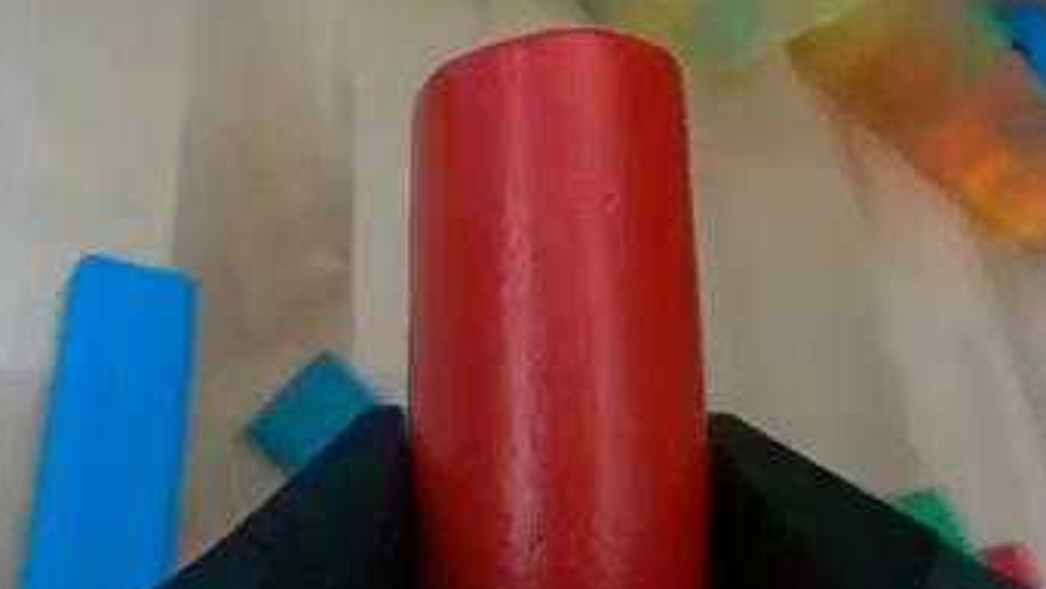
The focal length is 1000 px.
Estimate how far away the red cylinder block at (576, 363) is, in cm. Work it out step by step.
Physical size ≈ 2.7 cm
Endpoints: (408, 366), (699, 361)
Size in pixels = √((699 − 408)² + (366 − 361)²) = 291 px
Distance = focal length × physical size / size in pixels = 1000 × 2.7 / 291 = 9.3 cm
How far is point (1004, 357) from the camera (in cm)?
42.1
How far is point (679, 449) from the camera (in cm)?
8.9
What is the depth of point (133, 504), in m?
0.184
